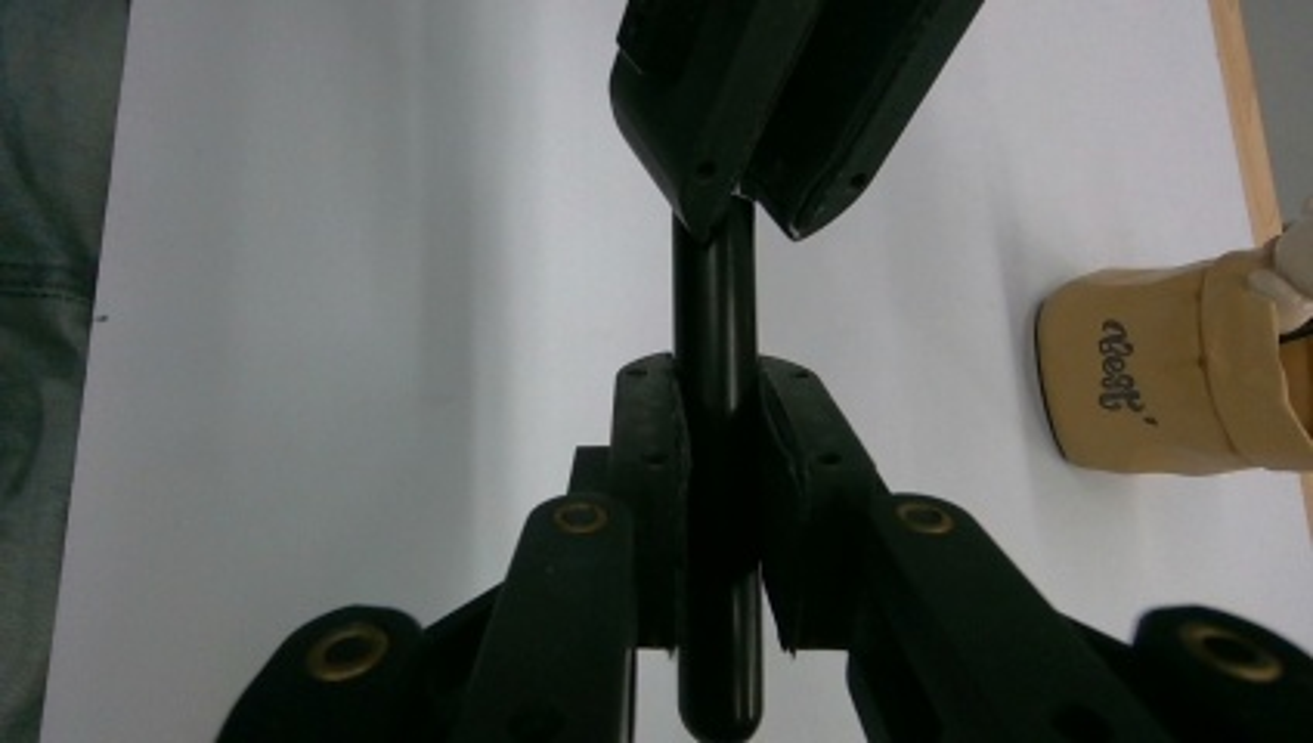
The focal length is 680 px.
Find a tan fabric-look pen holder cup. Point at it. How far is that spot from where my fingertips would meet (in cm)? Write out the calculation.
Where the fingertips would meet: at (707, 410), depth ≈ 11.2 cm
Tan fabric-look pen holder cup: at (1175, 382), depth ≈ 22.3 cm
Ahead = object depth - fingertip depth = 22.3 - 11.2 = 11.1 cm
Right of the fingertips ≈ 16.5 cm
Down from the fingertips ≈ -0.3 cm
Straight-line distance = √(ahead² + right² + down²) = √(11.1² + 16.5² + (-0.3)²) = 19.9 cm
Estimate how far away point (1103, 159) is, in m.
0.320
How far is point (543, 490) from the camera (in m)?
0.176
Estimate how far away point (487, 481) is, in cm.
17.0
